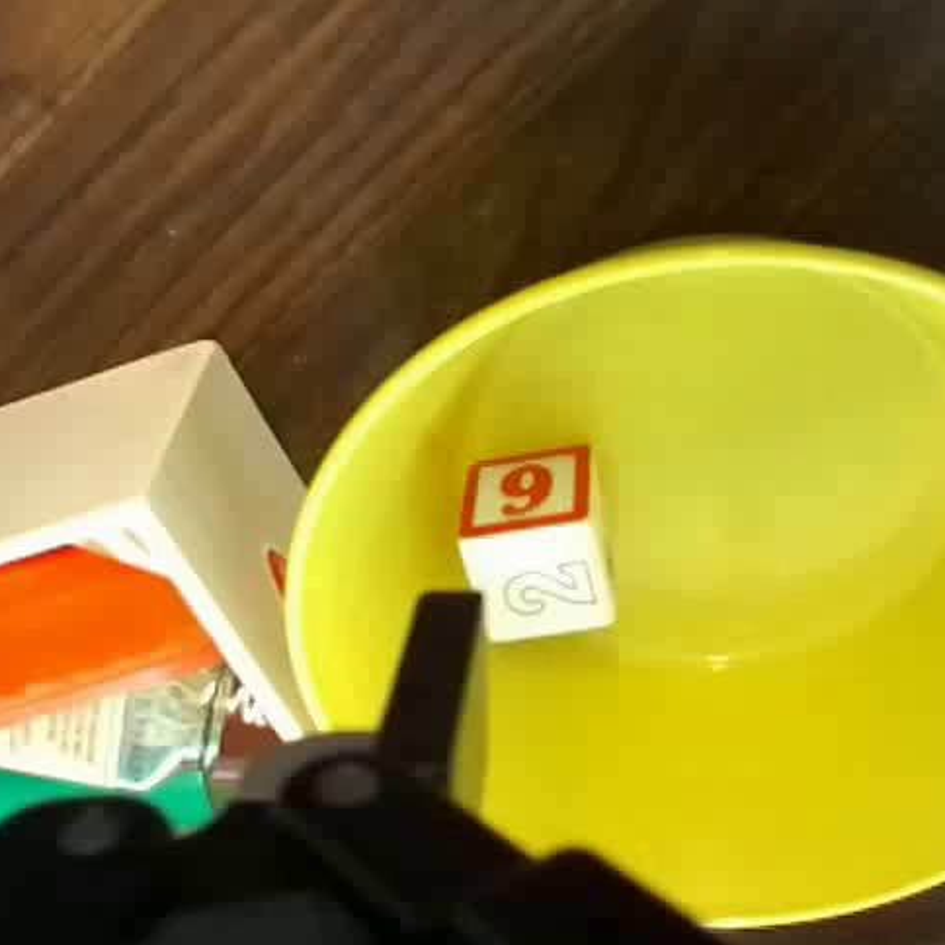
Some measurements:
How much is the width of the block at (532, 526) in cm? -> 3.1cm
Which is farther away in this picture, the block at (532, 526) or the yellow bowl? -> The yellow bowl
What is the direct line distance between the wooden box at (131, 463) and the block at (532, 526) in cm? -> 8.3cm
